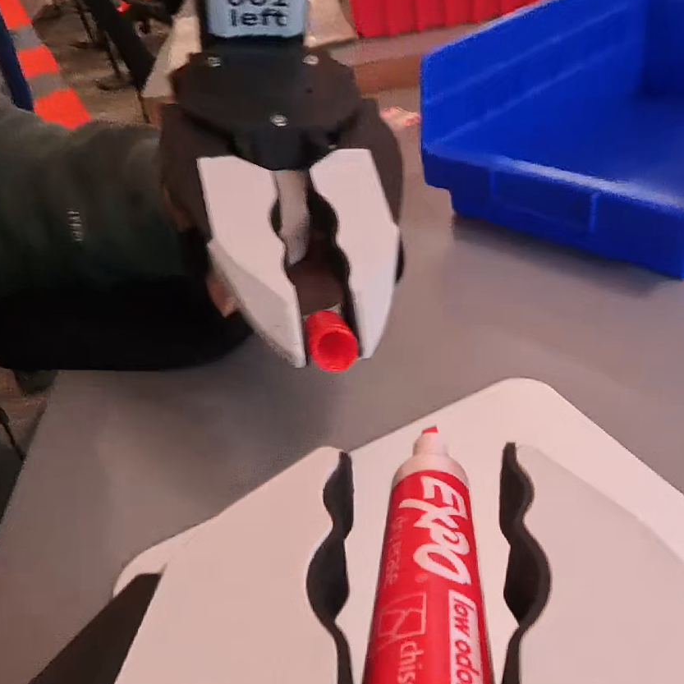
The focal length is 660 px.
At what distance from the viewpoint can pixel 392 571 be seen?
3.68 inches

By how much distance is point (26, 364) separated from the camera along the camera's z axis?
452mm

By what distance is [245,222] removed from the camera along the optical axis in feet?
0.89

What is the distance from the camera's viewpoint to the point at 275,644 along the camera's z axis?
0.08m

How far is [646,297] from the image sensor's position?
39.2 centimetres

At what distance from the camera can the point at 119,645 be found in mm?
79
